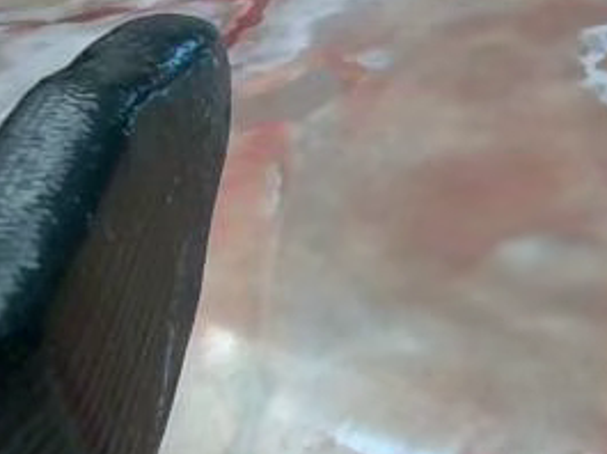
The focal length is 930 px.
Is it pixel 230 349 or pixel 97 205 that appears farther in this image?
pixel 230 349

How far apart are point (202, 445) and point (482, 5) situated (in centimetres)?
25.5

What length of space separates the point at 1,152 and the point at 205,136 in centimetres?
2.7

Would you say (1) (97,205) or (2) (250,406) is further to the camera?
(2) (250,406)

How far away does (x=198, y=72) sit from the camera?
0.293 feet

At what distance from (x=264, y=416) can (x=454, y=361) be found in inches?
1.91

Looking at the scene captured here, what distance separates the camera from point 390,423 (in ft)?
0.745

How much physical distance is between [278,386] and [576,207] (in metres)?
0.103

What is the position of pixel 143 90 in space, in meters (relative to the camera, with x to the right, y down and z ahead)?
(-0.013, -0.011, 0.077)

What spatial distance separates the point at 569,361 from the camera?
8.98 inches

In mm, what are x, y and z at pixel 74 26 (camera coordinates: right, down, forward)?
(-119, -105, 494)

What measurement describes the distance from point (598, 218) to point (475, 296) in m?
0.047

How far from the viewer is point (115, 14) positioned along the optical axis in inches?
19.44

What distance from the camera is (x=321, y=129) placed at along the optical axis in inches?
13.70

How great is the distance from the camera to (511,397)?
0.733ft

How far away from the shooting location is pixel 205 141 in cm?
9.4

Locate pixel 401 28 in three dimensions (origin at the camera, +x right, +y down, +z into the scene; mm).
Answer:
(43, -88, 408)

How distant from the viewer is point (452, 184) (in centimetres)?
30.0

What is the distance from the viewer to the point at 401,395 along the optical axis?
23.3cm

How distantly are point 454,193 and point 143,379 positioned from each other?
22.6 cm
